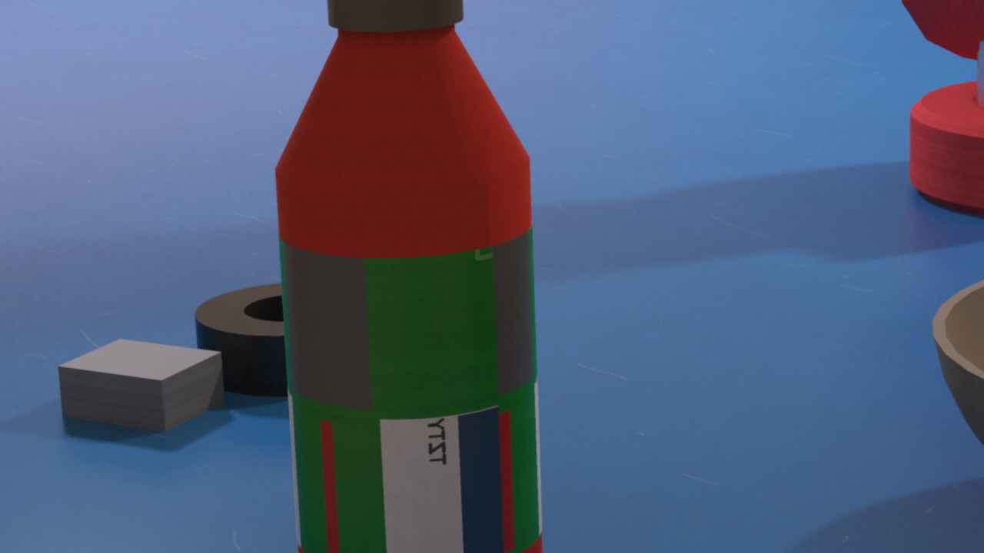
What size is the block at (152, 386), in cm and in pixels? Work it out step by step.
Actual size: about 4.9 cm
Opposite edges: (58, 374), (223, 395)
Size in the image = sqrt((223 - 58)^2 + (395 - 374)^2) = 166 px
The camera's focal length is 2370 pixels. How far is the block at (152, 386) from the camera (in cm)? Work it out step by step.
Distance from the camera = focal length * actual size / size in the image = 2370 * 4.9 / 166 = 70.0 cm
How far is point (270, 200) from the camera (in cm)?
96.5
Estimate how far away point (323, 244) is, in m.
0.514
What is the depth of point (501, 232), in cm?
51.8
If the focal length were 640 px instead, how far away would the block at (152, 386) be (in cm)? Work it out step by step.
Distance from the camera = focal length * actual size / size in the image = 640 * 4.9 / 166 = 18.9 cm
